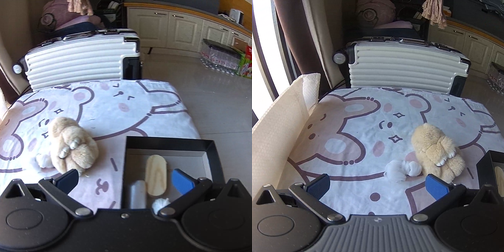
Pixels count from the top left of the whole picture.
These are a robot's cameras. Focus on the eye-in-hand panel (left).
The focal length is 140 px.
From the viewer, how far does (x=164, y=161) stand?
29.7 centimetres

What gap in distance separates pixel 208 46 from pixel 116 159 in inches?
50.45

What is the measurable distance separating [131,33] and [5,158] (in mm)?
630

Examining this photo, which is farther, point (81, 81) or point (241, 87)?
point (241, 87)

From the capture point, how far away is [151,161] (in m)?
0.297

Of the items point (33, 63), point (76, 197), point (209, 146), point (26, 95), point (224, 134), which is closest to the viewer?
point (76, 197)

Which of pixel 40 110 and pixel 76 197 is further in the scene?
pixel 40 110

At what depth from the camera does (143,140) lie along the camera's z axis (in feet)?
0.968

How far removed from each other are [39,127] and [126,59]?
1.274 ft

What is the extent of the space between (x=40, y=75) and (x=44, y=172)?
1.368 ft

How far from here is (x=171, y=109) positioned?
1.468 ft

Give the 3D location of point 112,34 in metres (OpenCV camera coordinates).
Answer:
(-0.054, -0.361, 0.481)

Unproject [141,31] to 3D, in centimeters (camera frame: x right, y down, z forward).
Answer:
(13.5, -86.0, 109.5)

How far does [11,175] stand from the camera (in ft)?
0.959

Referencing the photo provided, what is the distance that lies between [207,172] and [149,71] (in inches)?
34.60

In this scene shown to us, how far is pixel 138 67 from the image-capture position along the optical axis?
1.789 feet

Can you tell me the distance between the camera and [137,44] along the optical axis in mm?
462

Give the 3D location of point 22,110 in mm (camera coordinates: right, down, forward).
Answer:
(-422, -68, 477)

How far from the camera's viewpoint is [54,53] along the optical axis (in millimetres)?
447

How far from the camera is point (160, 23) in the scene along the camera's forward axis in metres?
1.031

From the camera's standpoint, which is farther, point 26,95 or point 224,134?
point 224,134

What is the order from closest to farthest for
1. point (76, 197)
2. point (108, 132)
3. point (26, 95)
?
point (76, 197) → point (108, 132) → point (26, 95)

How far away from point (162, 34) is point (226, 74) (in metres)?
0.721
